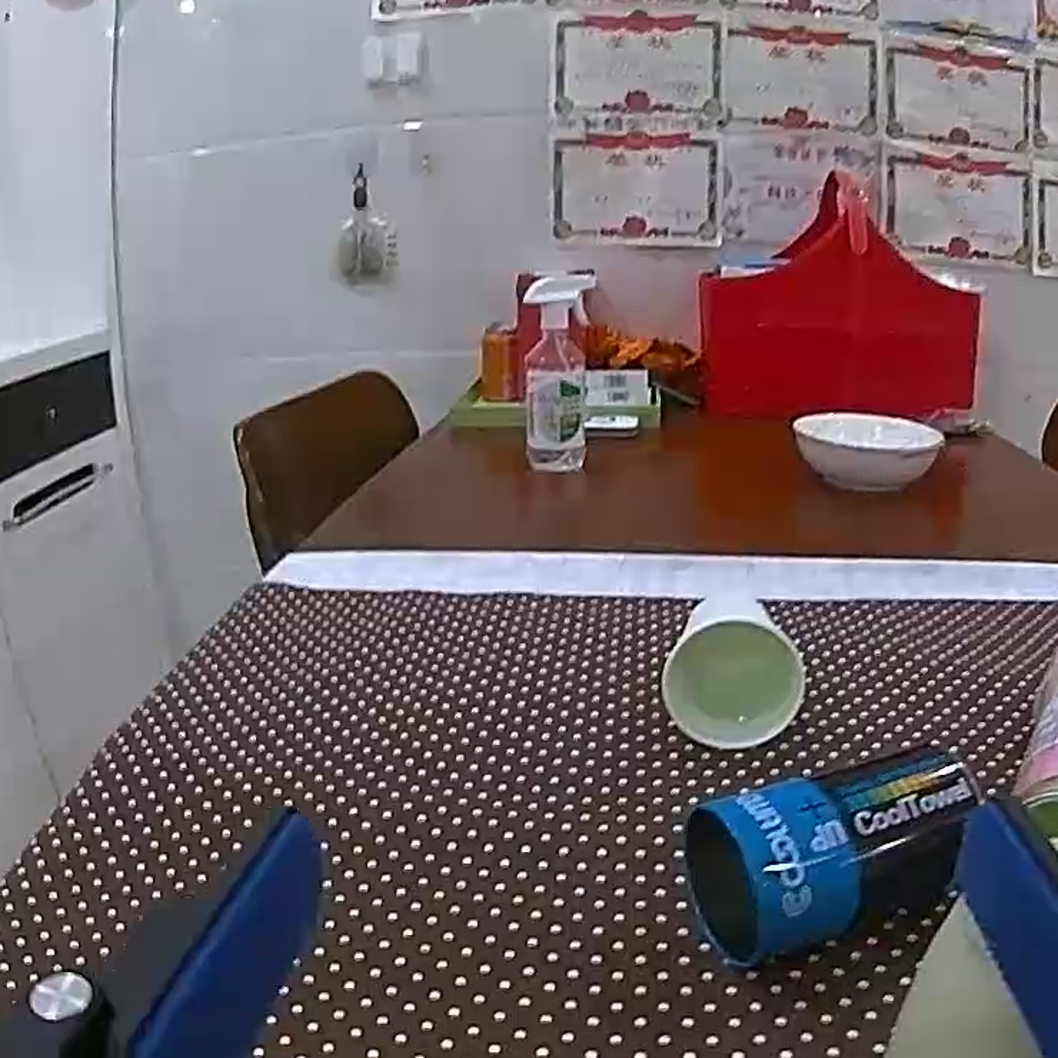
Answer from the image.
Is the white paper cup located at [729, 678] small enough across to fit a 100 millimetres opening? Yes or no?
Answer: yes
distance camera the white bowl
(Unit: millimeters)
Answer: approx. 894 millimetres
